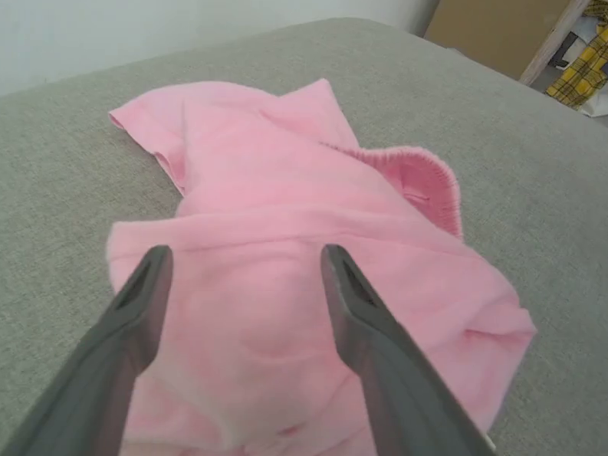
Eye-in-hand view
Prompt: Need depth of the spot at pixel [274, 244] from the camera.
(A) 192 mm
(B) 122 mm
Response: B

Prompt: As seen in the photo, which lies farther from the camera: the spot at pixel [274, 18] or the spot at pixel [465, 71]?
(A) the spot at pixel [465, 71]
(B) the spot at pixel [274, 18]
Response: B

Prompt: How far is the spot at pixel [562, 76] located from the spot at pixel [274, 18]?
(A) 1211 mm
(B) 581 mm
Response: A

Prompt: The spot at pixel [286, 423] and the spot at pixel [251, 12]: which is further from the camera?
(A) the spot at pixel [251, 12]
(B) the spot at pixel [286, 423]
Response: A

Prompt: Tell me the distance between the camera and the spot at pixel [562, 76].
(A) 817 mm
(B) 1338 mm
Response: B

